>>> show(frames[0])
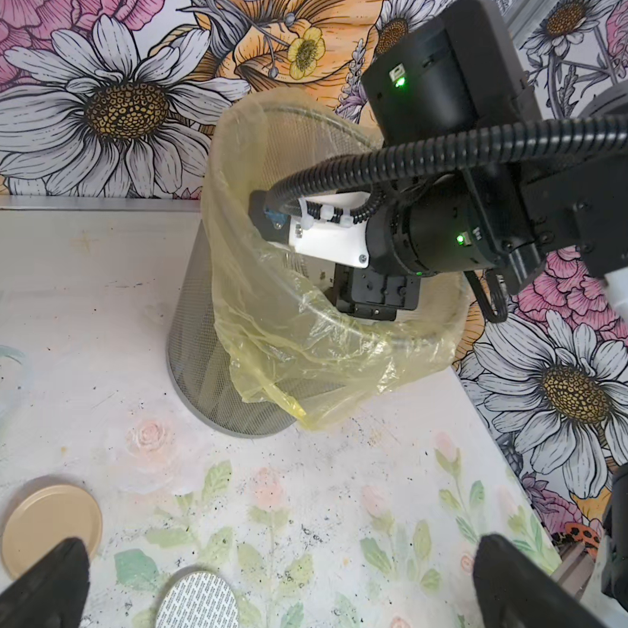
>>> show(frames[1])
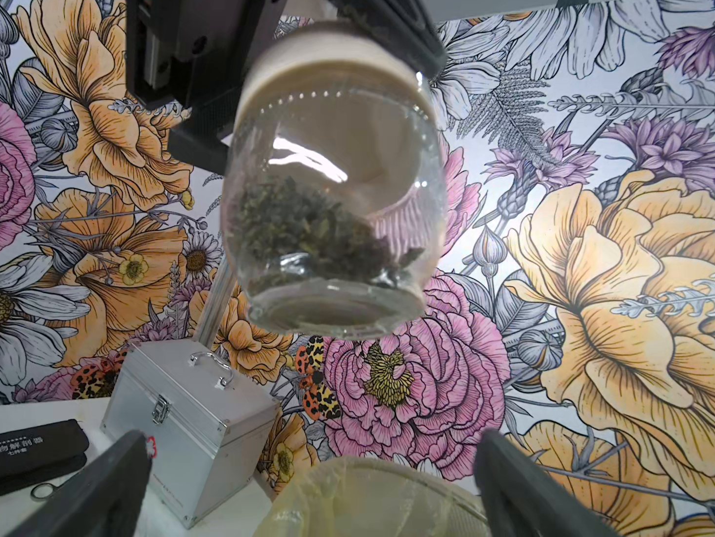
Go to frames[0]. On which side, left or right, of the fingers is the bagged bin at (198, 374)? left
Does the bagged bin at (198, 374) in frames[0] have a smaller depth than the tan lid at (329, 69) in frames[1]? nope
